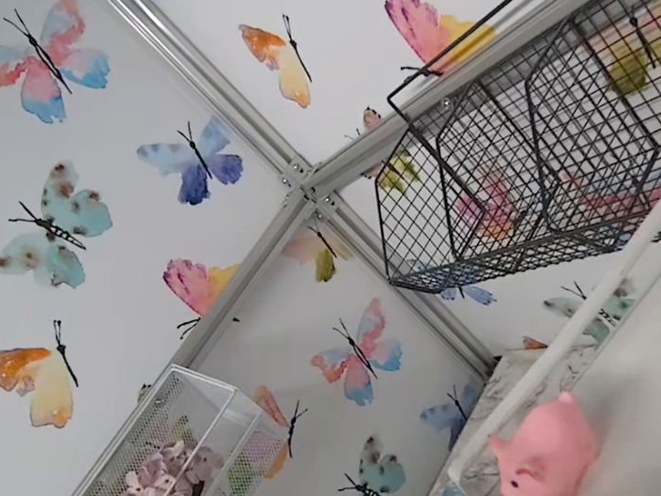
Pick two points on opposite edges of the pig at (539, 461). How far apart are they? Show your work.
Actual size: about 4.1 cm
Endpoints: (501, 483), (592, 433)
Apparent size = sqrt((592 - 501)^2 + (483 - 433)^2) = 104 px
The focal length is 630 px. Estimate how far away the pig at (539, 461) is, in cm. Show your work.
Depth = focal length * actual size / apparent size = 630 * 4.1 / 104 = 24.8 cm
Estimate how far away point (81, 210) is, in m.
0.798
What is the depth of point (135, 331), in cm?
82.3
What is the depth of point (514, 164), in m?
0.634
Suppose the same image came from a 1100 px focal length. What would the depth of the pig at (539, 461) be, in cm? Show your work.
Depth = focal length * actual size / apparent size = 1100 * 4.1 / 104 = 43.4 cm
